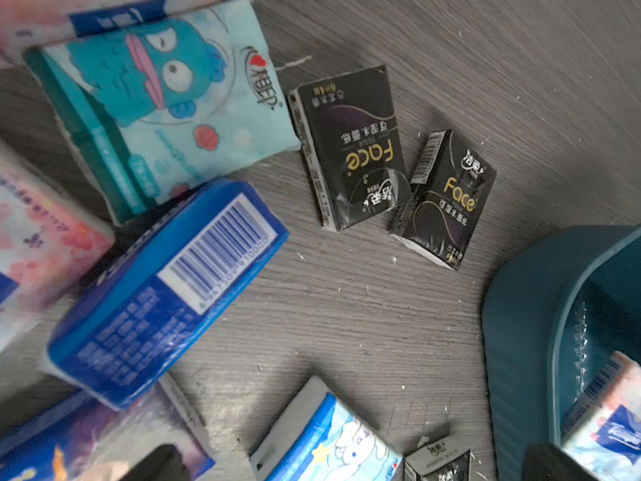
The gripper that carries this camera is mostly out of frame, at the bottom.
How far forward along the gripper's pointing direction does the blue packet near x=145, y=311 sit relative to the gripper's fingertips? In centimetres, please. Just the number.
2.9
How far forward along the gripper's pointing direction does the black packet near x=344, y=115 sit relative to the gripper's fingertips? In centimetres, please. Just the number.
11.0
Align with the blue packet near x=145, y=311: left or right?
left
